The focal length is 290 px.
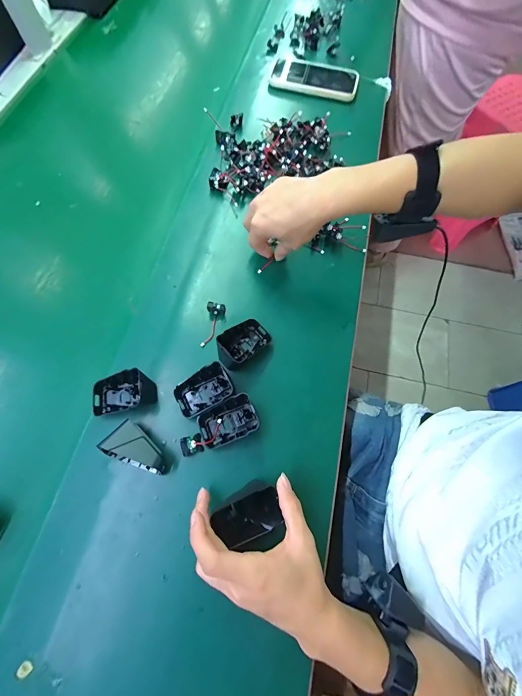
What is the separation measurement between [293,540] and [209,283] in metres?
0.328

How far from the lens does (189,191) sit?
0.491 meters

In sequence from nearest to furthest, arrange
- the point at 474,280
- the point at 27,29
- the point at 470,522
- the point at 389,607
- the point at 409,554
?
the point at 389,607 < the point at 470,522 < the point at 409,554 < the point at 27,29 < the point at 474,280

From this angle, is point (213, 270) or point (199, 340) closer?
point (199, 340)

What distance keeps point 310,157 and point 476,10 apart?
0.506m

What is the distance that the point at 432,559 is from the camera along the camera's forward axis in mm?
339

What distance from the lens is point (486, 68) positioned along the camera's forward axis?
2.212 feet

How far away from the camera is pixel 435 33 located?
0.653 metres

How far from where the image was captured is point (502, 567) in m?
0.247

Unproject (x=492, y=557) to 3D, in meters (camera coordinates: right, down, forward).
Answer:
(0.202, 0.183, 0.257)

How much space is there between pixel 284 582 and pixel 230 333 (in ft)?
0.824

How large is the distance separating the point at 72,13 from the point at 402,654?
1252mm

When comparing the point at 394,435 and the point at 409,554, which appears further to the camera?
the point at 394,435

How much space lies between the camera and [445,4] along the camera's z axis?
614 millimetres

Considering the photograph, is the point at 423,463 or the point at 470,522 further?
the point at 423,463

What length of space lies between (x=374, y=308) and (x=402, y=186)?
1020 millimetres

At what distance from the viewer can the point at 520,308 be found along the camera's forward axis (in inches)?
49.10

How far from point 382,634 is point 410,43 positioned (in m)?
1.126

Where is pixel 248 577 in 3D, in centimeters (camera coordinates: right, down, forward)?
(-1.1, 18.9, 24.2)

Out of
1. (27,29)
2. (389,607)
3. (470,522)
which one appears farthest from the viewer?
(27,29)

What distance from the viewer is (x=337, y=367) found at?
39.3 cm

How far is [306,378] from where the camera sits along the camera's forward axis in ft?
1.272

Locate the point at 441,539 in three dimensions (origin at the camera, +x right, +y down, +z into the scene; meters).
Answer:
(0.207, 0.219, 0.338)
